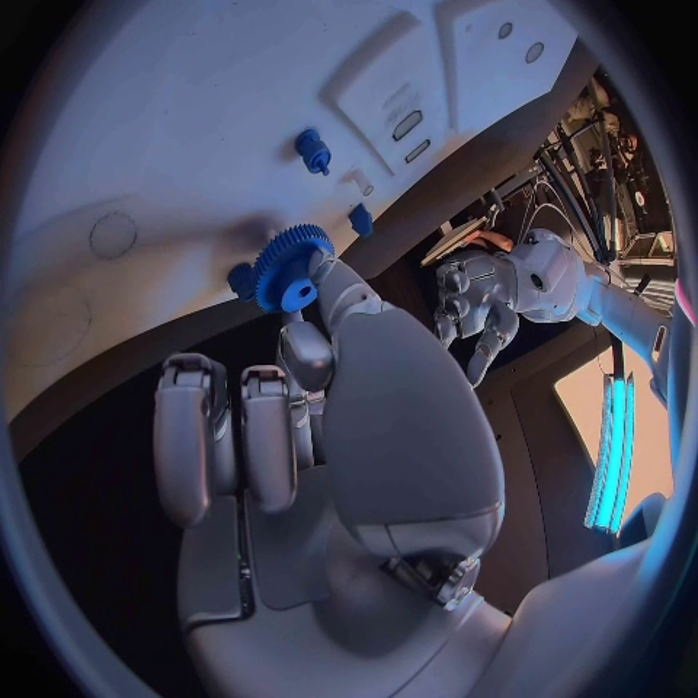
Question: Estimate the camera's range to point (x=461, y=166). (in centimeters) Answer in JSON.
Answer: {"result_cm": 20}

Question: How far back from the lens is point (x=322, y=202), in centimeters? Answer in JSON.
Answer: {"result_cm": 14}

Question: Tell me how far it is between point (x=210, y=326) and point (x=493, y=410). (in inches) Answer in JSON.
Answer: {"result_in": 106}

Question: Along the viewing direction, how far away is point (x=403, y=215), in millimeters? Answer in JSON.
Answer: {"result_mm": 277}

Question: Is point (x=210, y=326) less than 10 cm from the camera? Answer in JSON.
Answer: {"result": false}

